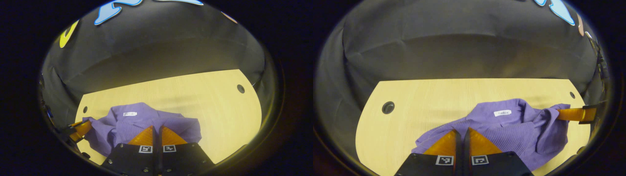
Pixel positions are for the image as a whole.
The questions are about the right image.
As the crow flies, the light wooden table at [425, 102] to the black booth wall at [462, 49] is 9.1 inches.
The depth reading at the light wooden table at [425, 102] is 11.7 inches.
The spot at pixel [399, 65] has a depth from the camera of 12.5 inches.
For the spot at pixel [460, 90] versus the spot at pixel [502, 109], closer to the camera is the spot at pixel [502, 109].
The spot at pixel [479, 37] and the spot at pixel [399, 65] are 13.0 inches apart.
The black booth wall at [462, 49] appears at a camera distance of 12.0 inches.
